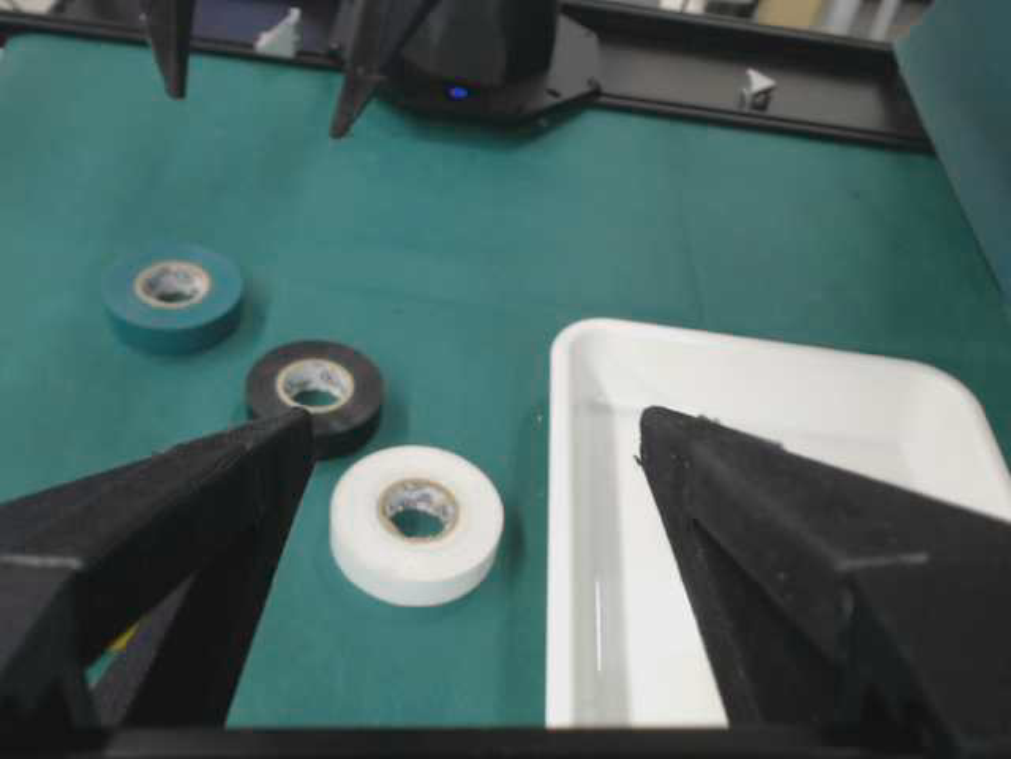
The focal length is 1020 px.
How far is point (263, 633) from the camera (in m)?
0.416
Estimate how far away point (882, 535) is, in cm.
9.4
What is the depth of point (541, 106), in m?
0.728
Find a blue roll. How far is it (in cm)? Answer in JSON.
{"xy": [174, 296], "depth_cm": 54.5}
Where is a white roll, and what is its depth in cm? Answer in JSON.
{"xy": [402, 570], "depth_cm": 42.8}
